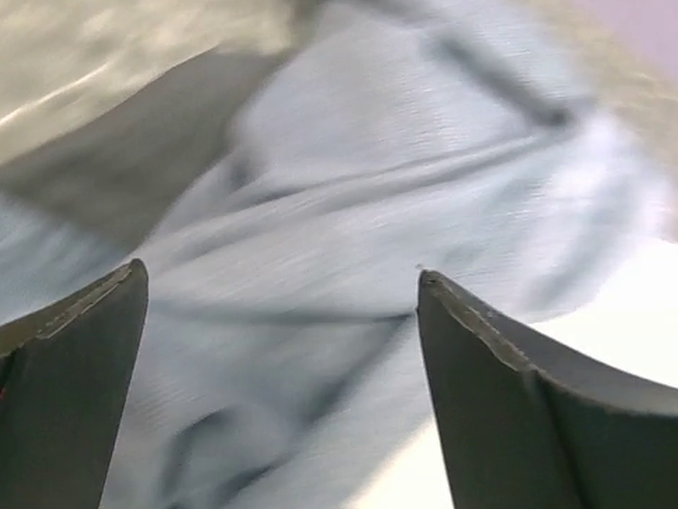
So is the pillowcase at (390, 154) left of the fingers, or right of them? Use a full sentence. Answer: To grasp the pillowcase at (390, 154), the jaws have to slide right.
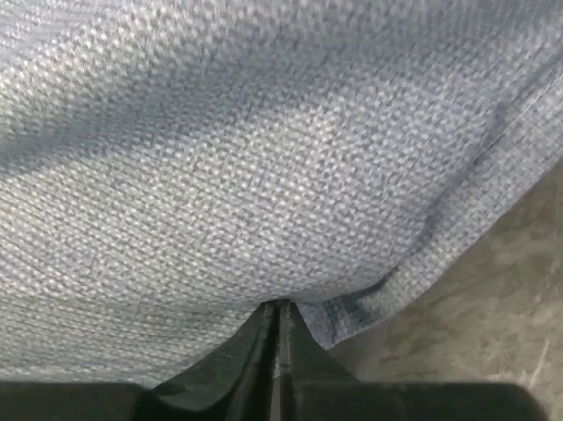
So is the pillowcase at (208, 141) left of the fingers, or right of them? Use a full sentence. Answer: To grasp the pillowcase at (208, 141), the jaws have to slide left.
